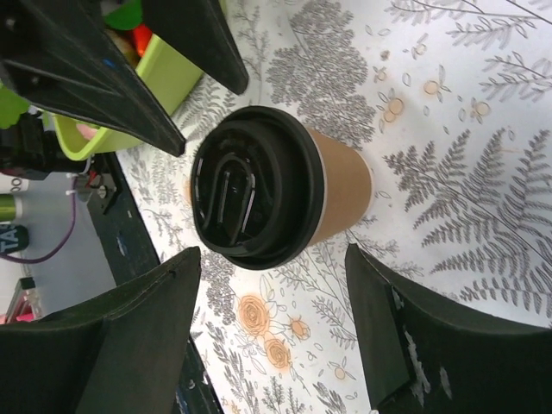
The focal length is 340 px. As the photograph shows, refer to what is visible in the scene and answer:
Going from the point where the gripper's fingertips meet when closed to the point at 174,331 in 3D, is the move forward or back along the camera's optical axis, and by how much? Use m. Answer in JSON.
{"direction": "back", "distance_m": 0.037}

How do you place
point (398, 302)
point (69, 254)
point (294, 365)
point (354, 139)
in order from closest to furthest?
point (398, 302) < point (354, 139) < point (294, 365) < point (69, 254)

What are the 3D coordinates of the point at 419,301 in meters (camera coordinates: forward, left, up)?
(0.086, -0.037, -0.023)

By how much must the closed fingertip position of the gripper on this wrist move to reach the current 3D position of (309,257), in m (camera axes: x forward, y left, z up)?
(0.133, -0.029, -0.020)

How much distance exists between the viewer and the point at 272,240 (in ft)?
0.54

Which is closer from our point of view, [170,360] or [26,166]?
[170,360]

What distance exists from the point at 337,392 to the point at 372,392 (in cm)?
18.4

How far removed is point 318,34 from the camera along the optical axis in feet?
0.87

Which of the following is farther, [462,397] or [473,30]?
[473,30]

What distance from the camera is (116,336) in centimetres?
7.2

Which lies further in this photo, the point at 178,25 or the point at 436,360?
the point at 178,25

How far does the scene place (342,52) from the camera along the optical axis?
25.2 cm

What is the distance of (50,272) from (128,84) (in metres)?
0.72

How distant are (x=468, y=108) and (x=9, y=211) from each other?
971 millimetres

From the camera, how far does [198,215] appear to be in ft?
0.63

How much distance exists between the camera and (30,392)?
0.171 feet

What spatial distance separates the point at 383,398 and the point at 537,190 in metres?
0.15

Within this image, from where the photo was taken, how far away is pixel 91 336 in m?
0.06

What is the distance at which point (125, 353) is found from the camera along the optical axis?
77 mm

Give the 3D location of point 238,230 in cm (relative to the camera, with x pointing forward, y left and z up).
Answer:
(17.3, 1.9, -1.0)

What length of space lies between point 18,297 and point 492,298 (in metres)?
1.00

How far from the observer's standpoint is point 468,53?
0.20 meters

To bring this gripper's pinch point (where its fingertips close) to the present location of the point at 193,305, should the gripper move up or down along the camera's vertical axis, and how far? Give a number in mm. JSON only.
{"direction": "down", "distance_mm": 20}

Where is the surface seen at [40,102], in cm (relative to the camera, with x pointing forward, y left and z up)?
(16.0, 11.3, 5.2)

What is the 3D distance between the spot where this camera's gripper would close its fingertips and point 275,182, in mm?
33

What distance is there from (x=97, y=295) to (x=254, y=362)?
36.1cm

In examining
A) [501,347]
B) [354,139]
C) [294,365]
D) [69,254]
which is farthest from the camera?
[69,254]
